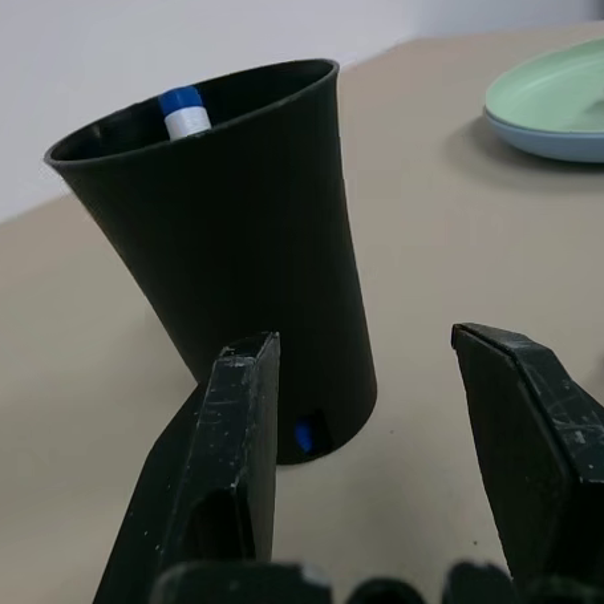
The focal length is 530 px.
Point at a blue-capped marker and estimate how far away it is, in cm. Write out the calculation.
Location: (186, 118)
Endpoints: (164, 117), (202, 105)
Span in pixels = sqrt((202 - 164)^2 + (117 - 105)^2) = 40 px
Real span: about 1.2 cm
Distance = focal length * real span / span in pixels = 530 * 1.2 / 40 = 15.9 cm
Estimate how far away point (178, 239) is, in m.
0.127
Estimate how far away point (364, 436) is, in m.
0.168
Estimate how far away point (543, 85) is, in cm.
39.9
